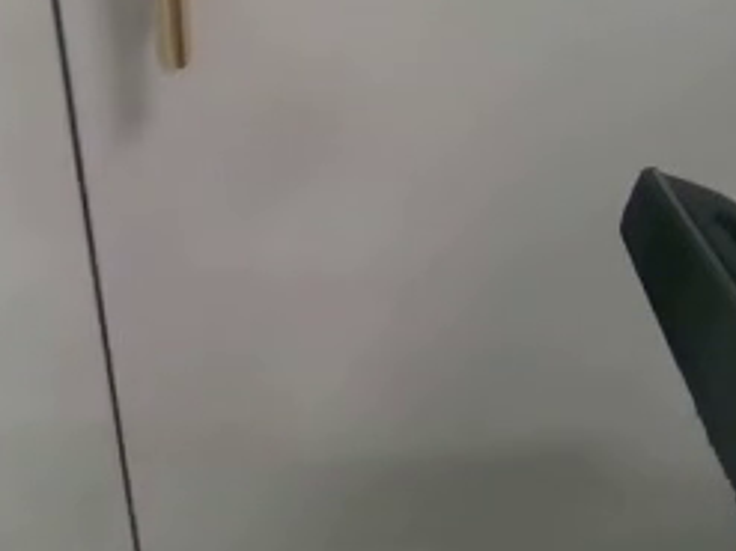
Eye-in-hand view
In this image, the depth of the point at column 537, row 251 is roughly 440 millimetres.
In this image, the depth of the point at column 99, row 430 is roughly 494 millimetres.
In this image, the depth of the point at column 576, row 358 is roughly 505 millimetres.
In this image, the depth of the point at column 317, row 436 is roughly 525 millimetres.
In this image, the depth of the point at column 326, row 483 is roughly 563 millimetres.
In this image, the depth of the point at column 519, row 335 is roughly 484 millimetres.
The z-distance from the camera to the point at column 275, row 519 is 585 millimetres.
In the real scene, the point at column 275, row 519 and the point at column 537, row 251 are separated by 248 millimetres, point to point.
